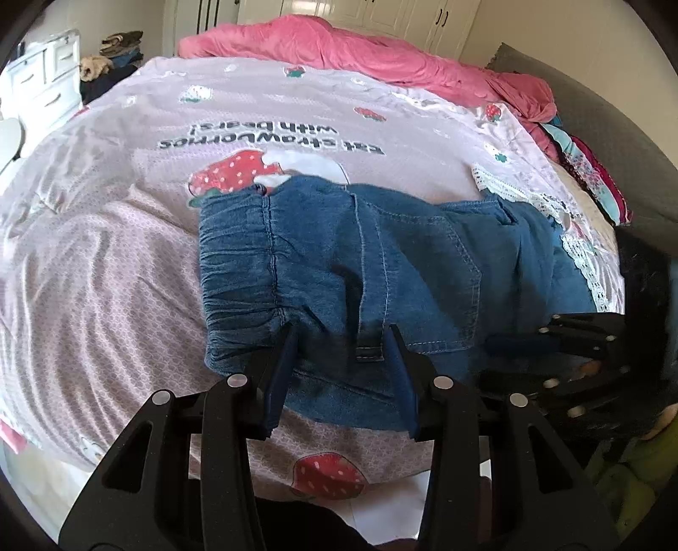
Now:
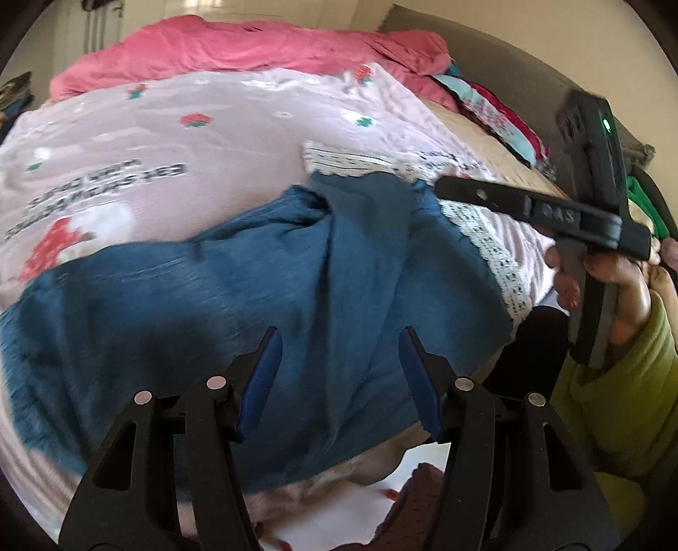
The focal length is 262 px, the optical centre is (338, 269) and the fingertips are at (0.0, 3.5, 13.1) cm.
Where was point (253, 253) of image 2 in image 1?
[484, 232]
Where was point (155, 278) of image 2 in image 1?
[428, 226]
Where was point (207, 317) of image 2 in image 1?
[457, 267]
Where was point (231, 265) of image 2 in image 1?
[471, 235]
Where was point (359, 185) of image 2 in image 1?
[519, 209]
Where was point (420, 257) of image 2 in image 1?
[559, 277]
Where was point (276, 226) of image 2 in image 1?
[493, 218]
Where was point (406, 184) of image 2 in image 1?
[544, 217]
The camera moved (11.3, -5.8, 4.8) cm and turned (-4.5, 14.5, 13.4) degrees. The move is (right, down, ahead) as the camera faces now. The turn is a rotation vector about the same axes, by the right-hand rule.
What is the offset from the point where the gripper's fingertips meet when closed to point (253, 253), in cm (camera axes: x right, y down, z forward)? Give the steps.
In image 1: (484, 232)
Lens distortion: too large to triangulate
Depth by eye: about 16.7 cm
Right of the camera: about -5.7 cm
Down from the camera: about -1.1 cm
From the fingertips = (right, down, depth) - fingertips = (-5.7, -1.1, 16.7) - (0.0, 3.5, 13.1) = (-5.7, -4.6, 3.6) cm
If I closed now, would that point be between the fingertips? no
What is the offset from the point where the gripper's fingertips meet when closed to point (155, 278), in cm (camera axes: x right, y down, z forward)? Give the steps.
In image 1: (428, 226)
Lens distortion: too large to triangulate
Depth by eye: about 14.0 cm
Right of the camera: about -11.9 cm
Down from the camera: about 0.6 cm
From the fingertips = (right, down, depth) - fingertips = (-11.9, 0.6, 14.0) - (0.0, 3.5, 13.1) = (-11.9, -2.9, 0.9) cm
If I closed now, would that point be between the fingertips? no
